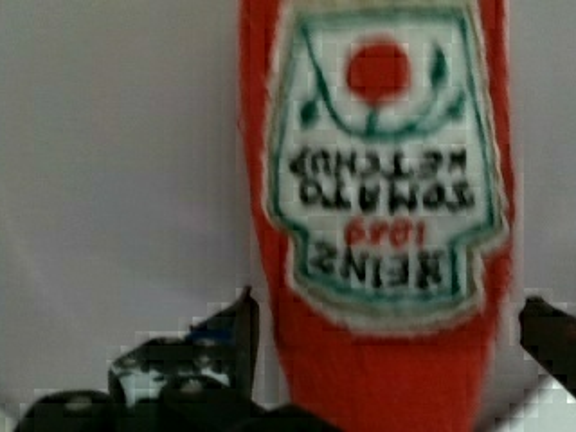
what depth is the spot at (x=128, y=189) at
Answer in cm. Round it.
19
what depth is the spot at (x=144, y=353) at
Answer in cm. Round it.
11
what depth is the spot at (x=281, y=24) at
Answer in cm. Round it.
14
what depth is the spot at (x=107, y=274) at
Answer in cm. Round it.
19
